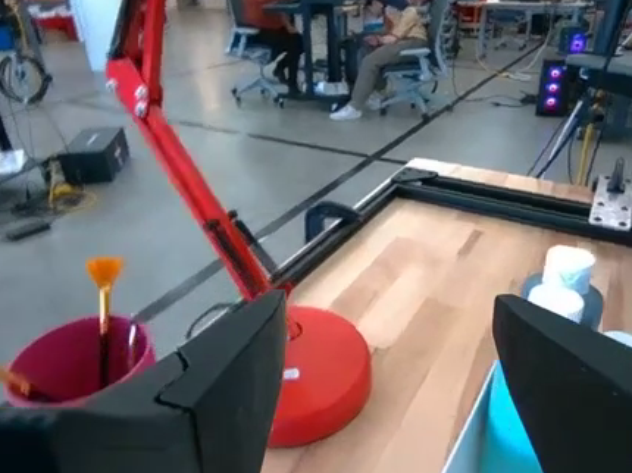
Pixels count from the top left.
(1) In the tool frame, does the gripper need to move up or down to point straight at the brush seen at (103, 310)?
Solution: down
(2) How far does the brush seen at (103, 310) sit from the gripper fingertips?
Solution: 252 mm
